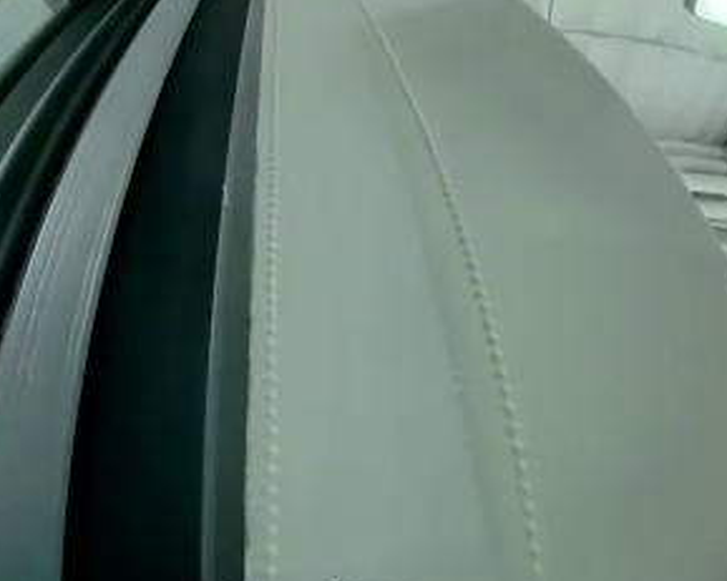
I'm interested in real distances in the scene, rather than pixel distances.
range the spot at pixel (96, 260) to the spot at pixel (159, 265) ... 2.3 centimeters.
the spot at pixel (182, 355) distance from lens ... 11.2 centimeters.
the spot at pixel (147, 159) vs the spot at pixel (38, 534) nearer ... The spot at pixel (38, 534).
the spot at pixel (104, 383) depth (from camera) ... 10.4 centimeters.
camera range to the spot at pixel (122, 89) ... 15.3 centimeters.
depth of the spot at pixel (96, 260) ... 11.6 centimeters.
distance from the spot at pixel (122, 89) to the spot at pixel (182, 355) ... 13.3 centimeters.
